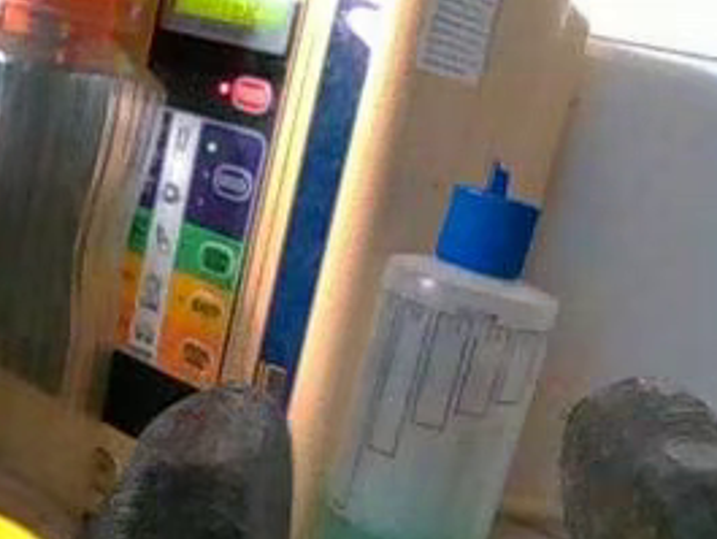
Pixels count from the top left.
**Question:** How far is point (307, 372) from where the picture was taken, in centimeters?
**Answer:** 39

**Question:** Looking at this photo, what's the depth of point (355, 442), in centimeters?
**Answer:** 36

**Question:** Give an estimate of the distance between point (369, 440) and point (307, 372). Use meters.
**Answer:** 0.04

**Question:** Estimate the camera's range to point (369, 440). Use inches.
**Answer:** 14

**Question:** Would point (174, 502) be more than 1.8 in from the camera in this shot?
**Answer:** yes

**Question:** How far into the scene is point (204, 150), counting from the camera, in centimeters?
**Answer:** 42

